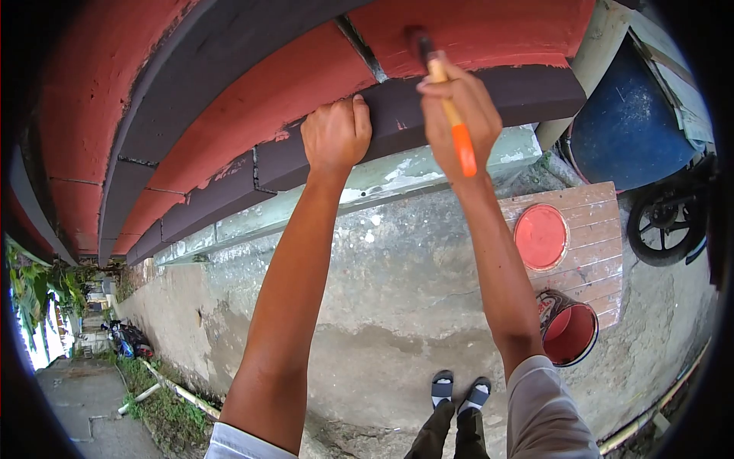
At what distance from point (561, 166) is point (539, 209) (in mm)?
557

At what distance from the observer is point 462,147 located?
0.642ft

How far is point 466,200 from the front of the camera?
0.846 feet

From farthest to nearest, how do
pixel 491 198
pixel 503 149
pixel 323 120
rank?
pixel 503 149
pixel 323 120
pixel 491 198

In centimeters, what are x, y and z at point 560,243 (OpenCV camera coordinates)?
(51.9, 3.2, 47.3)

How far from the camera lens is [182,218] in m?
0.561

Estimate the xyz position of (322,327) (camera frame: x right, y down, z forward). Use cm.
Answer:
(-26.1, 56.6, 128.1)

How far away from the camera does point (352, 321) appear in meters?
1.199

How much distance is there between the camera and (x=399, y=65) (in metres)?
0.276

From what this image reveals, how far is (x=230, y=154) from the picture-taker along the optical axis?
432 mm

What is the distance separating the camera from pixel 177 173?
0.431 metres

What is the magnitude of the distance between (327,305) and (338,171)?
1.100m

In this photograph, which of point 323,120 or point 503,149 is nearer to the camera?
point 323,120

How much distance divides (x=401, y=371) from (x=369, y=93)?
123.0cm

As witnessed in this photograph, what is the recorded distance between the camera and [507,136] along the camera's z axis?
0.481 meters

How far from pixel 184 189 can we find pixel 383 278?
934 mm

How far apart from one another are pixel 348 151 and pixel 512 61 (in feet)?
0.973

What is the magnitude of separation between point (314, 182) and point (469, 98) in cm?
21.3

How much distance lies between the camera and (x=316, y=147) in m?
0.308

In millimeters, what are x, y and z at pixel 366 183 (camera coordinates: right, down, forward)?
(-2, -128, 622)

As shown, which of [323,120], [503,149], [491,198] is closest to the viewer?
[491,198]

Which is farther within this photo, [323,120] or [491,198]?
[323,120]
